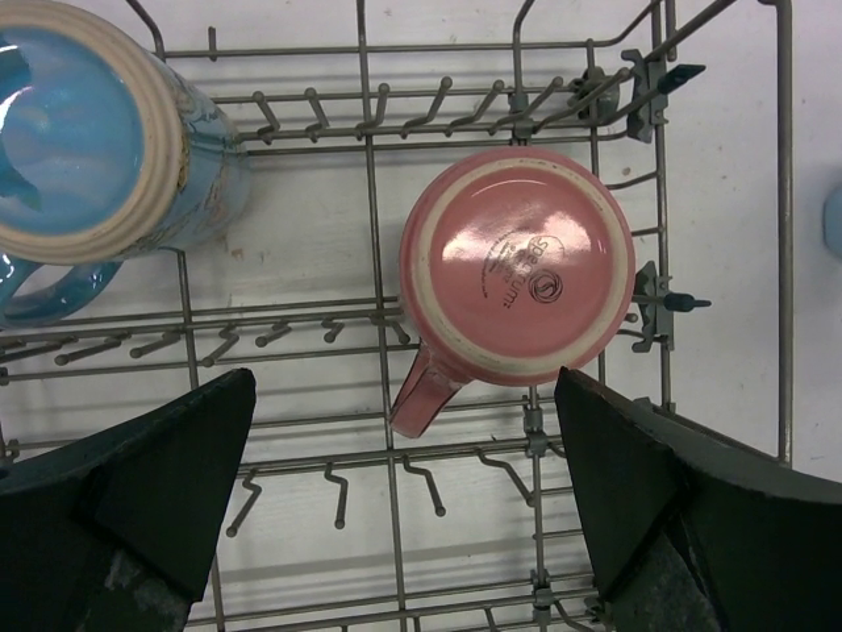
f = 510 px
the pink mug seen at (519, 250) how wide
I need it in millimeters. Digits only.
80

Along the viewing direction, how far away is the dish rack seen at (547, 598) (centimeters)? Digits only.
31.2

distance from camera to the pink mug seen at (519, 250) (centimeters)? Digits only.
18.1

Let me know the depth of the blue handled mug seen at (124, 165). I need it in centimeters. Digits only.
16.6

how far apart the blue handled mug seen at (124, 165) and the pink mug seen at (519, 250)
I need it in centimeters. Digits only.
13.4

